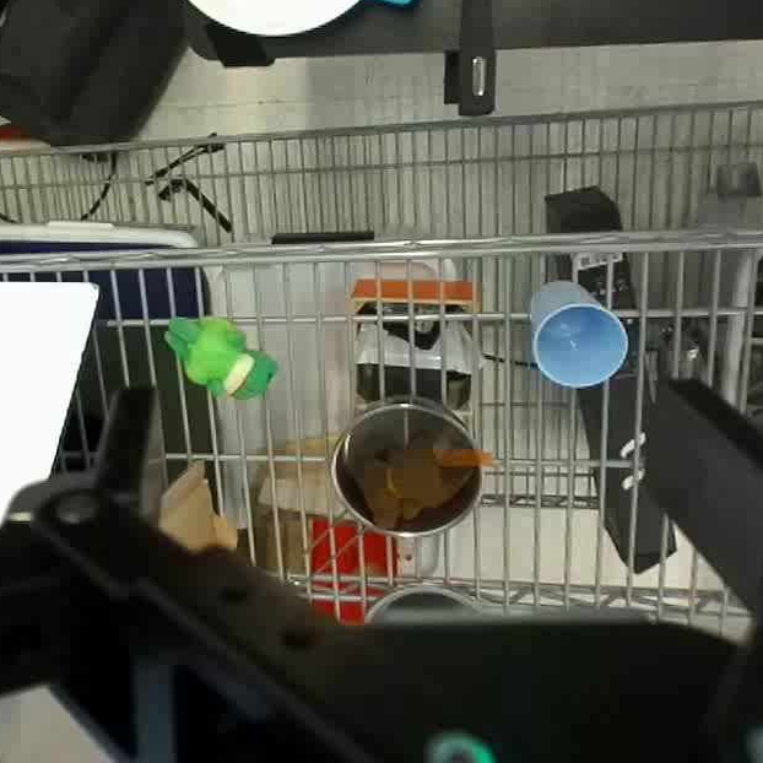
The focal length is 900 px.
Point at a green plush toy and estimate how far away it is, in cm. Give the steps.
Location: (222, 366)
Edge pixels: (173, 317), (260, 395)
Apparent size = √((260 − 173)² + (395 − 317)²) = 117 px
Physical size ≈ 7.9 cm
Distance from the camera = focal length × physical size / apparent size = 900 × 7.9 / 117 = 60.8 cm
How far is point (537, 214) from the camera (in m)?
1.213
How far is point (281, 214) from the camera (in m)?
1.302
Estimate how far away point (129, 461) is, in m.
0.126
